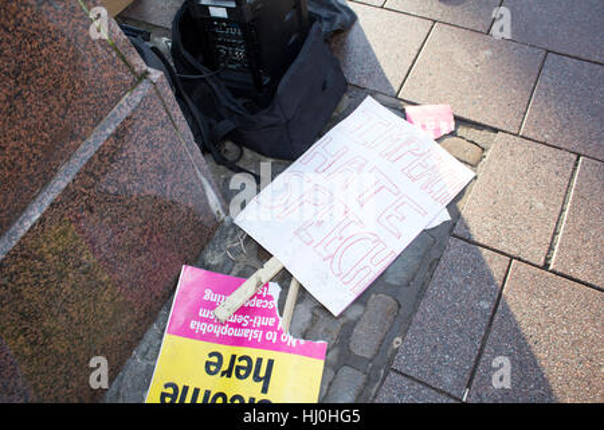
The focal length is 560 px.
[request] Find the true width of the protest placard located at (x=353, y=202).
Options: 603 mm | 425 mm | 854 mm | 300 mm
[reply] 425 mm
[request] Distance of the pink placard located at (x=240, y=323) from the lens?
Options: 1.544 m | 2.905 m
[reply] 1.544 m
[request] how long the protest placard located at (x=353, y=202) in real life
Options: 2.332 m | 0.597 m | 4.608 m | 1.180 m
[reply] 0.597 m
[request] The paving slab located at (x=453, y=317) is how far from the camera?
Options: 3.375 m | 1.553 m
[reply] 1.553 m
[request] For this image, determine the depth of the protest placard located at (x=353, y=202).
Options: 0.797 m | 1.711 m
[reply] 1.711 m
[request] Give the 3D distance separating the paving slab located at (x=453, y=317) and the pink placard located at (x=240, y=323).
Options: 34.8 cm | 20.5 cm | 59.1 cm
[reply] 59.1 cm
